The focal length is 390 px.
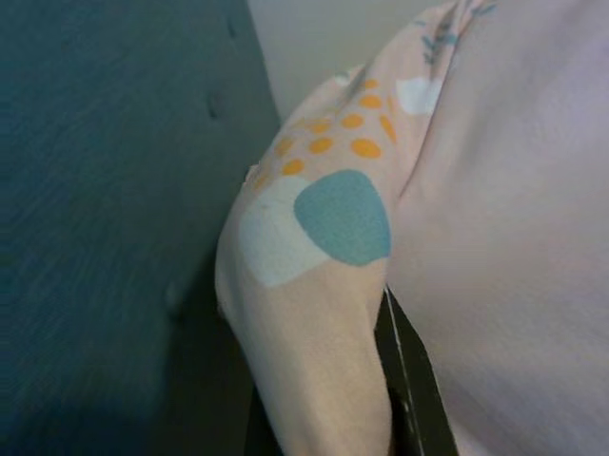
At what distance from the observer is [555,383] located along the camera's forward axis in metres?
0.076

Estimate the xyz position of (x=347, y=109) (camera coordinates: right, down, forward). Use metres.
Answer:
(0.011, -0.032, 0.107)

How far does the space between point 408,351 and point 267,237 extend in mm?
33

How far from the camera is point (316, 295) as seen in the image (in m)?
0.064

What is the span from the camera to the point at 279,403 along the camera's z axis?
0.201 ft

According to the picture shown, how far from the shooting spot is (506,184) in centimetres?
11.3

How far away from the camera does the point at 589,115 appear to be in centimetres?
11.8

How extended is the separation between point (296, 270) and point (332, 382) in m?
0.019

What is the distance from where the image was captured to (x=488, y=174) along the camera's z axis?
0.379 ft

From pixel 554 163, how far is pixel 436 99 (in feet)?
0.133

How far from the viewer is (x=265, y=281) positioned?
0.066m

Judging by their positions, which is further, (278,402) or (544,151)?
(544,151)

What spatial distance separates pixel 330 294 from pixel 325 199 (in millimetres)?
19

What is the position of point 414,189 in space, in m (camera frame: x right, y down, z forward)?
(0.032, -0.011, 0.116)

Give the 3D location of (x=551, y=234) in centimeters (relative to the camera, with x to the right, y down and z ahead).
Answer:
(6.4, 0.2, 10.1)

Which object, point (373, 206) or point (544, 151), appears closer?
point (373, 206)

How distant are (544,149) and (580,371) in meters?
0.068

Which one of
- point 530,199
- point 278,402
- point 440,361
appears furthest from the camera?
point 530,199

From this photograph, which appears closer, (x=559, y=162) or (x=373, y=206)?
(x=373, y=206)

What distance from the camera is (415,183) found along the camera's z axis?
0.382ft

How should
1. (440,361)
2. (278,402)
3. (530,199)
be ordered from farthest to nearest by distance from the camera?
(530,199) > (440,361) > (278,402)

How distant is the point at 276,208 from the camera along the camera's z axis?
73 mm

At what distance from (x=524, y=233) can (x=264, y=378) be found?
7.9cm
